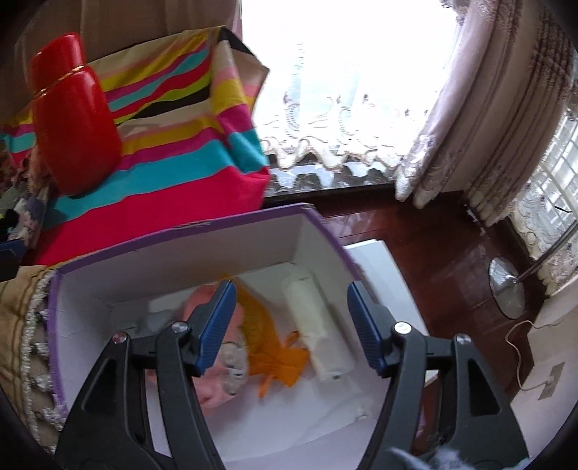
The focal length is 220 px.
Pick the nearer of the surface at (x=365, y=226) and the surface at (x=238, y=330).
=> the surface at (x=238, y=330)
Depth-wise, the surface at (x=435, y=234) or the surface at (x=259, y=298): which comes first?
=> the surface at (x=259, y=298)
Would you say the surface at (x=214, y=378) sits under 3 inches away from the camera? True or false?
=> false
depth of the surface at (x=466, y=225)
=> 47.5 inches
What depth would a depth sensor at the camera report for the surface at (x=400, y=145)?
=> 40.2 inches
Not the pixel distance, the real one: how far is the surface at (x=400, y=145) from the surface at (x=466, y=225)?
=> 31.0 inches
